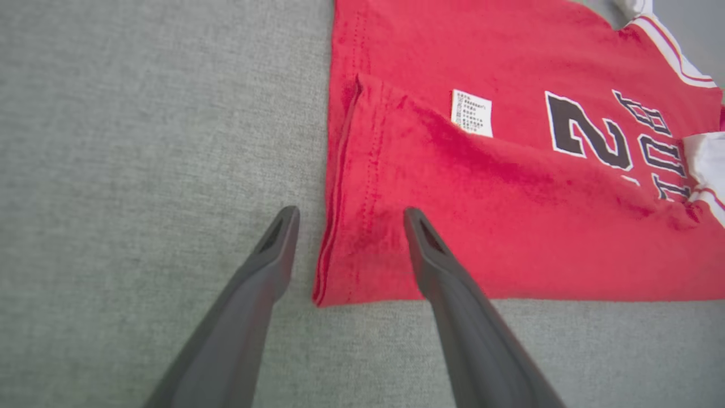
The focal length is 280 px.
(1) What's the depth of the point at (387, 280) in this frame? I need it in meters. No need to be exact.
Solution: 0.13 m.
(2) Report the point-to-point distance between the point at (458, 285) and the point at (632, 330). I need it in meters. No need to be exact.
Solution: 0.19 m.
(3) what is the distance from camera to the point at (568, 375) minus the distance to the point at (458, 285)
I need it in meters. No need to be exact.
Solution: 0.08 m.
